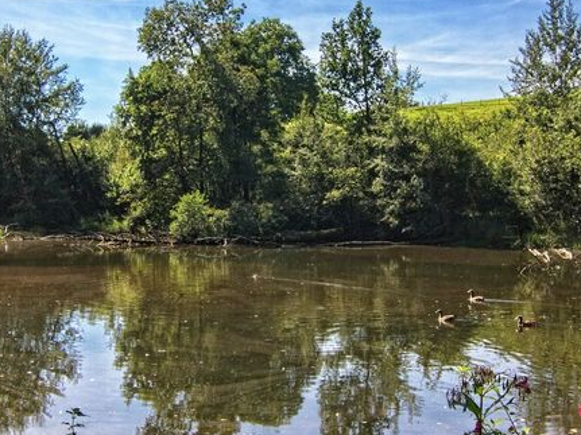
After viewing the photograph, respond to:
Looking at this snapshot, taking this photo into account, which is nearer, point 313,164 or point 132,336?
point 132,336

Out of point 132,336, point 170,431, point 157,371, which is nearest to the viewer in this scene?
point 170,431

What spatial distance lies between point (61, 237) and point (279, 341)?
91.3 ft

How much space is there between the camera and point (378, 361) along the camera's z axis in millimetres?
14018

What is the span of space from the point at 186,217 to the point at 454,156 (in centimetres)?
1387

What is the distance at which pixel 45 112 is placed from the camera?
46.3 meters

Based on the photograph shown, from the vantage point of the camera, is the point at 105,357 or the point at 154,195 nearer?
the point at 105,357

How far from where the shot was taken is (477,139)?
42.4 m

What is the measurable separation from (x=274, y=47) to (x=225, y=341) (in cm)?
4038

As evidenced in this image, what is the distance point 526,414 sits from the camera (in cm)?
1069

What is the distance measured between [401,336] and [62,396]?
7480 mm

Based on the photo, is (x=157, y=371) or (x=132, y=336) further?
(x=132, y=336)

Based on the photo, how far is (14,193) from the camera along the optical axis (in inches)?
1776

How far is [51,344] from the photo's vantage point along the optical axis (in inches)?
592

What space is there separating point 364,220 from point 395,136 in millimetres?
4600

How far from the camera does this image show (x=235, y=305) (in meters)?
20.1

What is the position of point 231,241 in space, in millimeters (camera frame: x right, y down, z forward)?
(-2976, 1172, 38296)

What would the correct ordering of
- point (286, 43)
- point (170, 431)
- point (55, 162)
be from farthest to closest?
1. point (286, 43)
2. point (55, 162)
3. point (170, 431)

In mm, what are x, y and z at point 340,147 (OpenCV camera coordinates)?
(2578, -3720, 40784)

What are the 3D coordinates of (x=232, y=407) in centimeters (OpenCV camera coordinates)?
(-83, 267, 1105)

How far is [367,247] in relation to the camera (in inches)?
1475

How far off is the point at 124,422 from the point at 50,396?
176cm

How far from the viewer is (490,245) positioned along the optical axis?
37.7m
